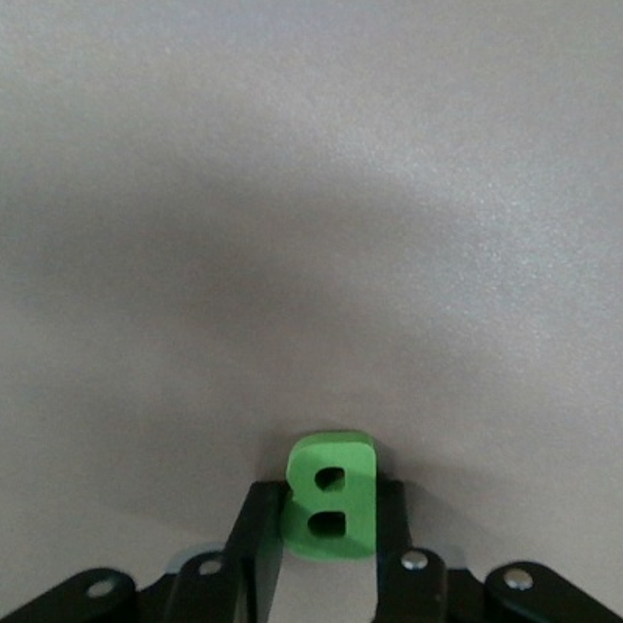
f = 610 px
the chunky green letter depth from viewpoint ... 0.146m.
width of the chunky green letter ... 0.020m.
the chunky green letter estimated length ... 0.030m.
